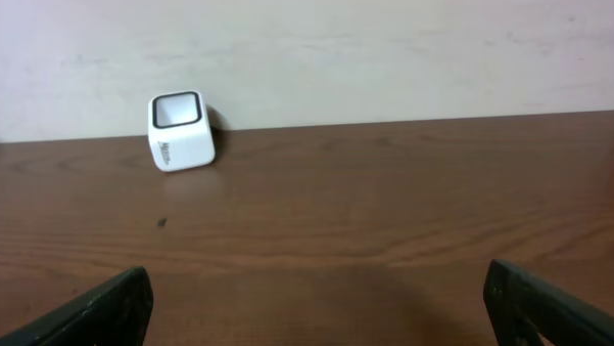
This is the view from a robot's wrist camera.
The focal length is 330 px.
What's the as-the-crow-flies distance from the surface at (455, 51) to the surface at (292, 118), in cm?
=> I'd say 29.6 centimeters.
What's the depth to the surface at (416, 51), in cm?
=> Roughly 53.9 centimeters.
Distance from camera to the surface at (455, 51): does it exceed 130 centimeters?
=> nope
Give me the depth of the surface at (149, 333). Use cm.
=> The depth is 27.4 centimeters.
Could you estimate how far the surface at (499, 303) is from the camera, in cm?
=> That's 8.7 centimeters.
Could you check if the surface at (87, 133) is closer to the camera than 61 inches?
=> yep
